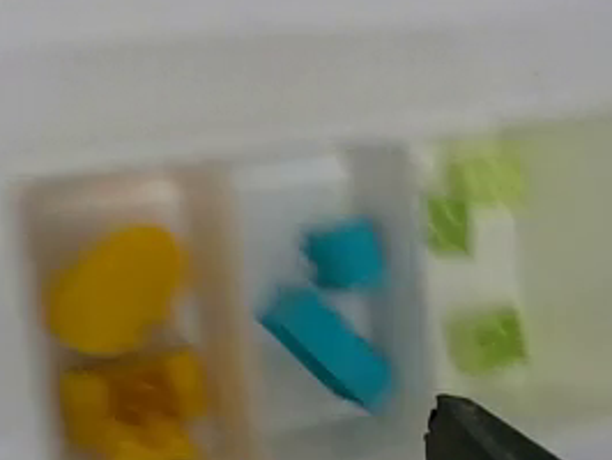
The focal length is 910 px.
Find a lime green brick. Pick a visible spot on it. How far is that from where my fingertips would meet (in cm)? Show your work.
Where the fingertips would meet: at (170, 415), depth ≈ 14.9 cm
Lime green brick: at (486, 339), depth ≈ 44.9 cm
Forward = object depth - fingertip depth = 44.9 - 14.9 = 30.0 cm
Right of the fingertips ≈ 14.5 cm
Down from the fingertips ≈ -0.4 cm
Distance = √(forward² + right² + down²) = √(30.0² + 14.5² + (-0.4)²) = 33.3 cm
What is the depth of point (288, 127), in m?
0.431
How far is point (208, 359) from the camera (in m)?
0.398
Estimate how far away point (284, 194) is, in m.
0.432
